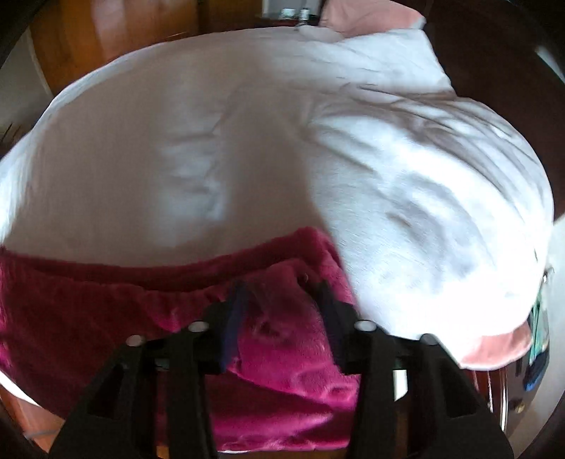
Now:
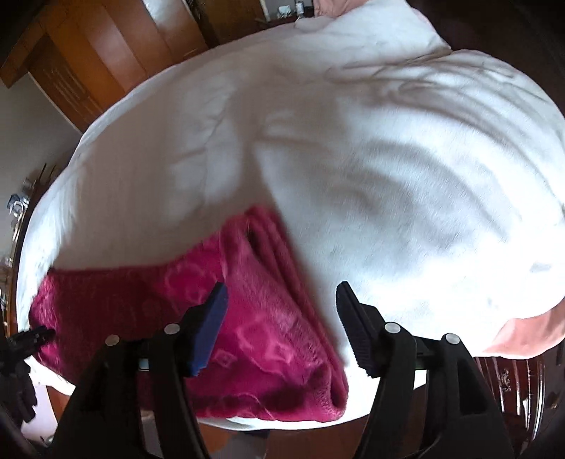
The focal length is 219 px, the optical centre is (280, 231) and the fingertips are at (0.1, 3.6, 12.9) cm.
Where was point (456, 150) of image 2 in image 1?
[473, 196]
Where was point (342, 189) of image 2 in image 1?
[390, 216]
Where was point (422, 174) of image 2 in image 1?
[450, 213]
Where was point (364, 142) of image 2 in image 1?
[405, 172]
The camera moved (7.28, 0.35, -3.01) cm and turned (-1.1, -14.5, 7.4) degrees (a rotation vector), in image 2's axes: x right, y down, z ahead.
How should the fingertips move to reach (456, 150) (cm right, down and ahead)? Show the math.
In image 1: (473, 196)
Lens distortion: too large to triangulate
Depth by eye ~ 13.4 cm
Right of the camera ~ 15.3 cm
Down from the camera ~ -7.1 cm
From the fingertips = (right, down, depth) - fingertips = (15.3, -7.1, 13.4) - (0.1, 3.6, 12.9) = (15.2, -10.7, 0.5) cm
Between the fingers? no
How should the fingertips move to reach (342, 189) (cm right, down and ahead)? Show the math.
In image 1: (390, 216)
Lens distortion: too large to triangulate
Depth by eye ~ 15.4 cm
Right of the camera ~ 4.5 cm
Down from the camera ~ -3.1 cm
From the fingertips = (right, down, depth) - fingertips = (4.5, -3.1, 15.4) - (0.1, 3.6, 12.9) = (4.4, -6.7, 2.5) cm
Between the fingers? no
